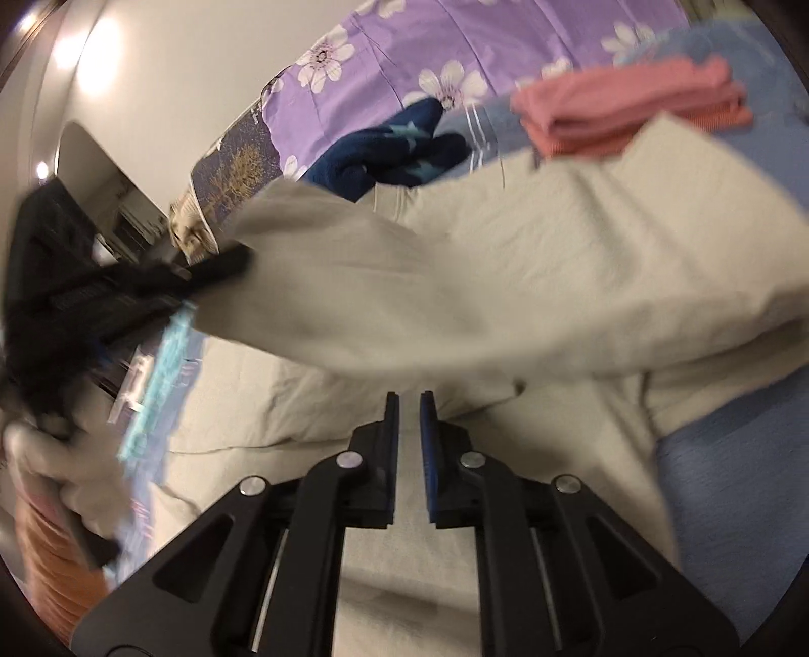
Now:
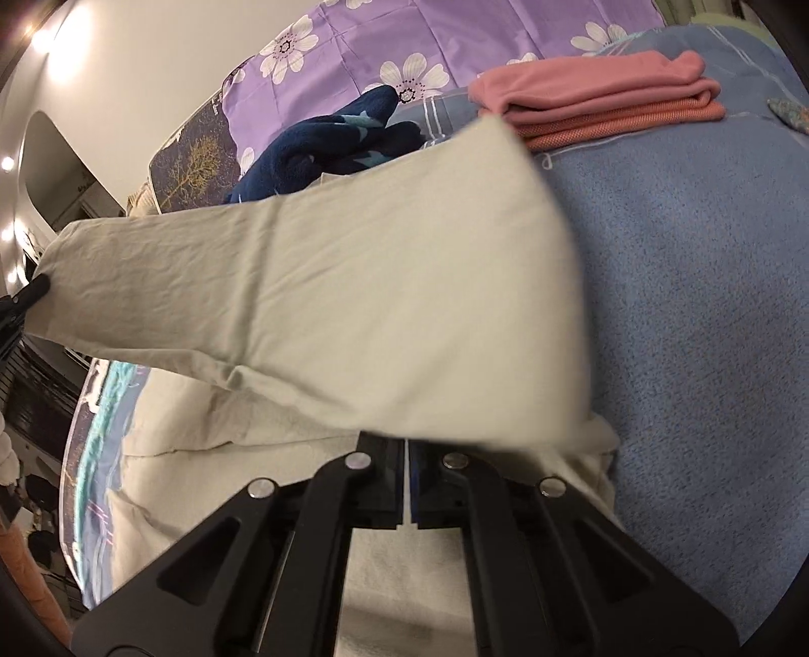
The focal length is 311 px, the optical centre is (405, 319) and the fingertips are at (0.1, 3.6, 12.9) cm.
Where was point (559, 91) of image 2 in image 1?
[600, 104]
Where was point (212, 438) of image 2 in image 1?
[271, 435]
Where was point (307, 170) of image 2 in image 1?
[361, 181]
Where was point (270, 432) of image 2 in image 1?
[333, 428]
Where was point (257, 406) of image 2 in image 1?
[320, 404]
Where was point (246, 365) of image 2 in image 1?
[312, 366]
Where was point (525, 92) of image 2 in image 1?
[568, 107]
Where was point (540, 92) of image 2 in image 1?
[582, 106]
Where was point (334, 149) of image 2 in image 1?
[385, 160]
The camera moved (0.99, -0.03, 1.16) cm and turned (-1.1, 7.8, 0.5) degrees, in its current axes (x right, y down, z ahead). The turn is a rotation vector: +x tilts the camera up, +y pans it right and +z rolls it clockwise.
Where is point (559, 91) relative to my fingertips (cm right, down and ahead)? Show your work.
Match in image 1: (600, 104)
Lens distortion: too large to triangulate
Depth by eye ≈ 13.5 cm
Right of the camera ≈ 9.5 cm
Down from the camera ≈ -14.1 cm
Offset = (right, down, depth) − fingertips = (9.5, -14.1, 13.5) − (0.1, 3.6, 12.9) = (9.4, -17.7, 0.6) cm
Would closing now pinch that exact spot? no
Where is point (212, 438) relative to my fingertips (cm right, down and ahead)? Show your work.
Match in image 1: (271, 435)
Lens distortion: too large to triangulate
Depth by eye ≈ 15.6 cm
Right of the camera ≈ -12.1 cm
Down from the camera ≈ 7.5 cm
Offset = (right, down, depth) − fingertips = (-12.1, 7.5, 15.6) − (0.1, 3.6, 12.9) = (-12.2, 3.9, 2.7) cm
Would closing now pinch that exact spot? no
